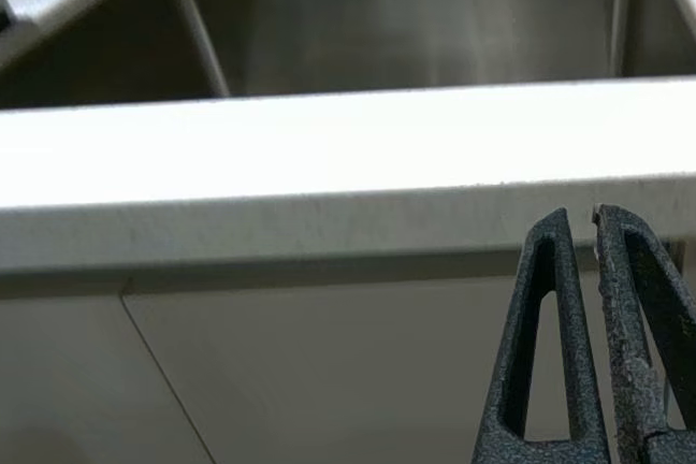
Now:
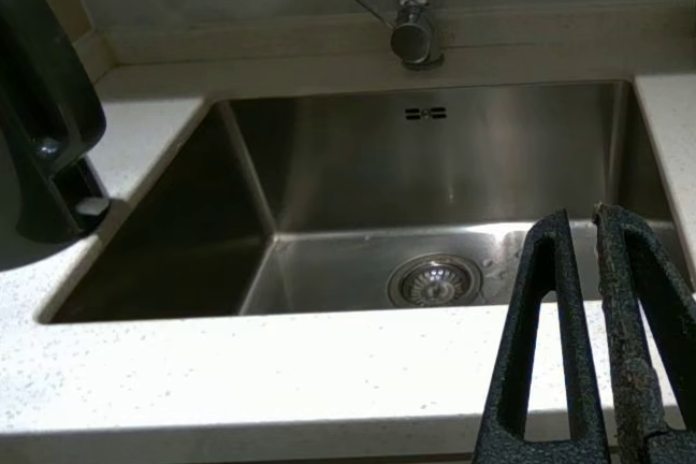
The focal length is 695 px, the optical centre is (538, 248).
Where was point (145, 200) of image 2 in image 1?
[62, 31]
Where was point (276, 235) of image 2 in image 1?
hidden
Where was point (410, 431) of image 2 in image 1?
[356, 215]
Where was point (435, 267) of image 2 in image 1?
hidden
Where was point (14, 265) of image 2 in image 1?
out of view
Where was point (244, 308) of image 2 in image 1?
hidden
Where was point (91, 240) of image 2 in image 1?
out of view
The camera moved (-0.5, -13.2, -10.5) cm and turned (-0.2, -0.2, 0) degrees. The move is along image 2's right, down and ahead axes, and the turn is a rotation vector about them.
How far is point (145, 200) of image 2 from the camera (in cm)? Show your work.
In image 1: (62, 31)
Lens distortion: too large to triangulate
Depth ~ 65.5 cm
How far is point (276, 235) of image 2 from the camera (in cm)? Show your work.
In image 1: hidden, so can't triangulate
Depth ~ 90.1 cm
